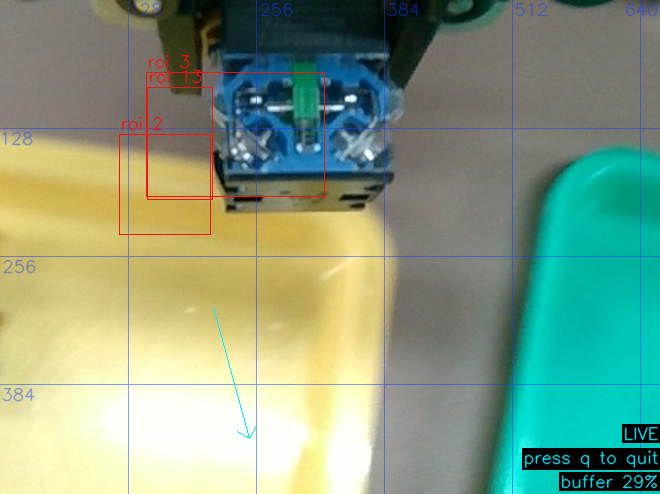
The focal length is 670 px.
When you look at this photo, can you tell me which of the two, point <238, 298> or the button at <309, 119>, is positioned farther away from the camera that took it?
point <238, 298>

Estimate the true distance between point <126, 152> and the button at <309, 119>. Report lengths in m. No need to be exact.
0.18

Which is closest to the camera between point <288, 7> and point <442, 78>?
point <288, 7>

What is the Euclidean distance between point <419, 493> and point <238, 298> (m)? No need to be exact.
0.11

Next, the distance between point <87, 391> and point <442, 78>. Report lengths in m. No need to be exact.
0.21

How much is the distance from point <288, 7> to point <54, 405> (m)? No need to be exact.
0.21

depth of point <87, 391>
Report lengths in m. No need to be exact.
0.27

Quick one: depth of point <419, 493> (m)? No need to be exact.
0.28

